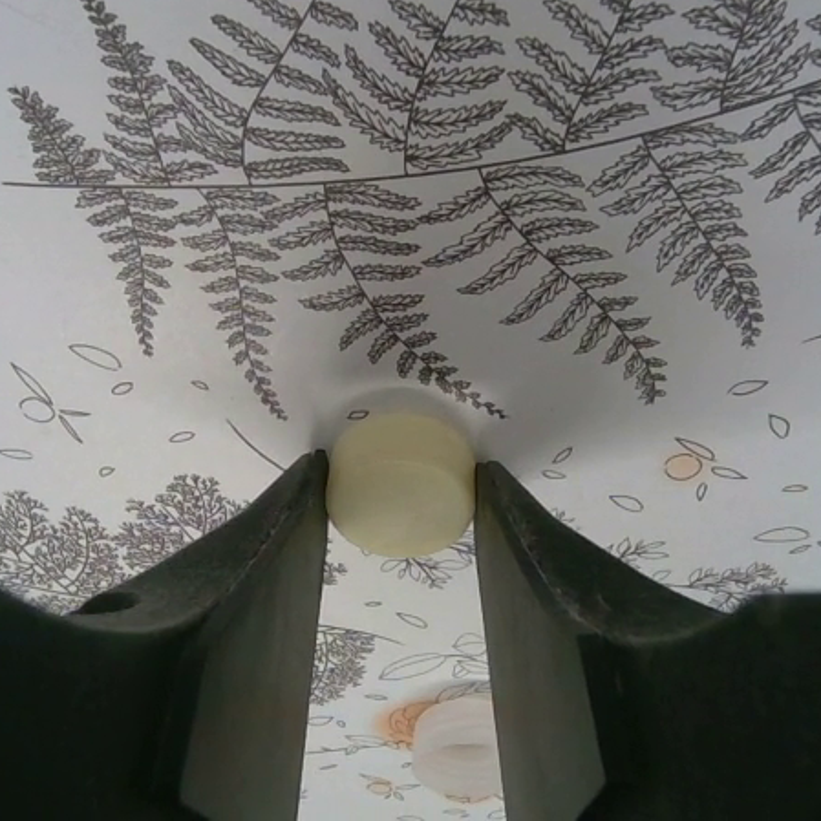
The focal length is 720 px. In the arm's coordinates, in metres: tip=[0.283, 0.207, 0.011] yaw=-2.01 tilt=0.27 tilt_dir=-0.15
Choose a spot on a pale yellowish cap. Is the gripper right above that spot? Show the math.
Pale yellowish cap: at (403, 483)
Spot straight below the gripper: (399, 471)
Error right in the image ≈ 0.002 m
Error up in the image ≈ 0.005 m
Image right, in the arm's axes = (cos(yaw), sin(yaw)) = (cos(-2.01), sin(-2.01)) = (-0.425, -0.905)
Image up, in the arm's axes = (-sin(yaw), cos(yaw)) = (0.905, -0.425)
Move = error right * image right + error up * image up = 0.002 * (-0.425, -0.905) + 0.005 * (0.905, -0.425) = (0.004, -0.004) m
New position = tip + move = (0.283, 0.207) + (0.004, -0.004) = (0.287, 0.203) m
Length of the move = sqrt(0.004^2 + (-0.004)^2) = 0.006 m
Lined up (within 0.02 m)? 0.006 < 0.02, so yes
